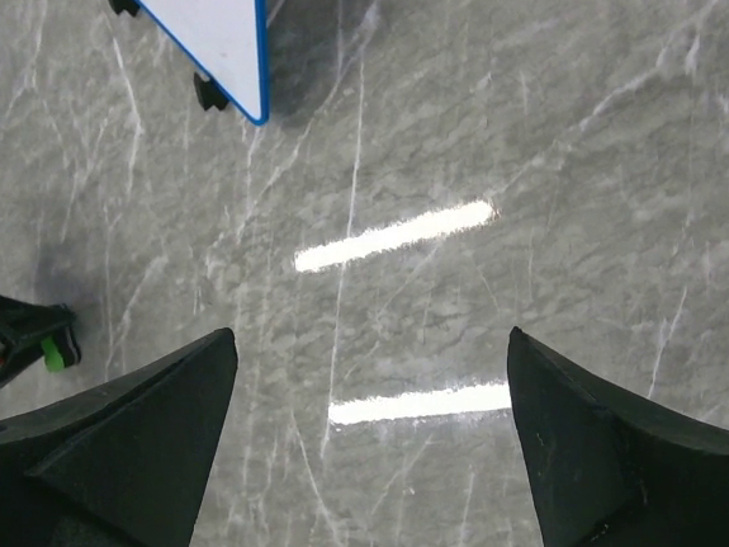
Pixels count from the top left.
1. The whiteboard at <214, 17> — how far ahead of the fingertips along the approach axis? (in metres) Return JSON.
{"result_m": 0.286}
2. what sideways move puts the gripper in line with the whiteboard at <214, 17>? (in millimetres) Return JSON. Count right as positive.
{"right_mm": -119}
